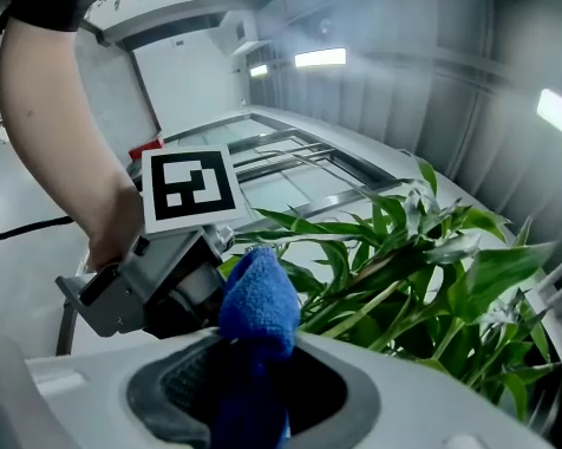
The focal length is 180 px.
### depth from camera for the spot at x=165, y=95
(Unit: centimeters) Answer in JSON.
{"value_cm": 344.7}

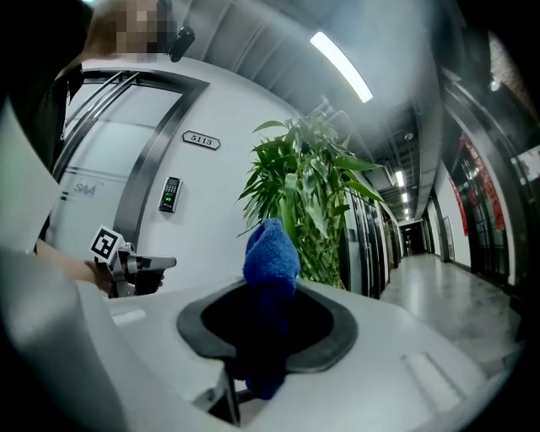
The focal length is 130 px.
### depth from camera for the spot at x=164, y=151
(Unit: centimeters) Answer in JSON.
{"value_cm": 57.5}

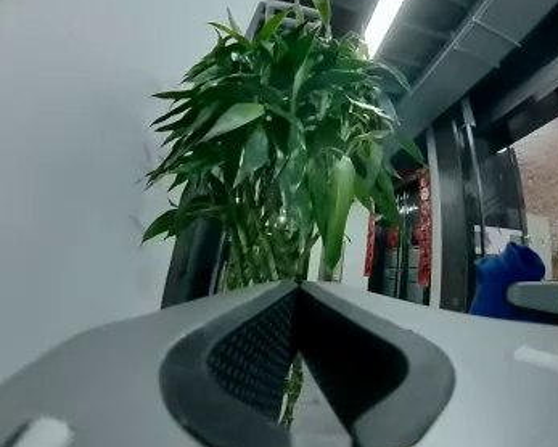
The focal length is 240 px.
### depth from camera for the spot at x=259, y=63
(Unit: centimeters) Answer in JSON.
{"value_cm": 47.5}

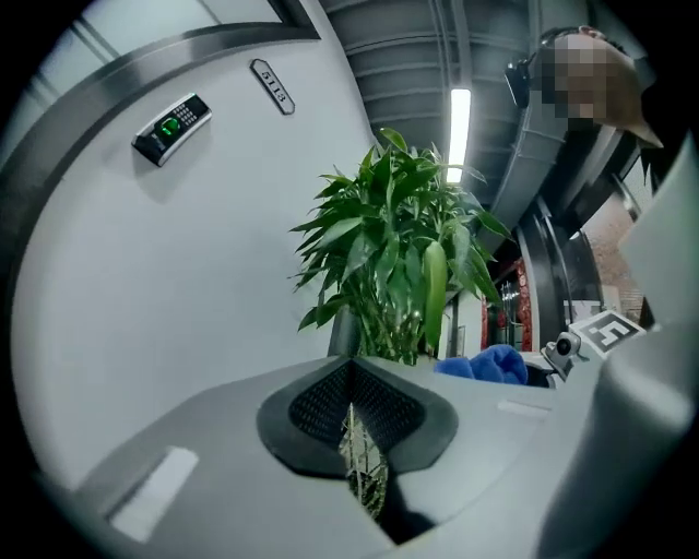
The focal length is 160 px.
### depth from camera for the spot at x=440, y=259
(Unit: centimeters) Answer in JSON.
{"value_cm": 26.8}

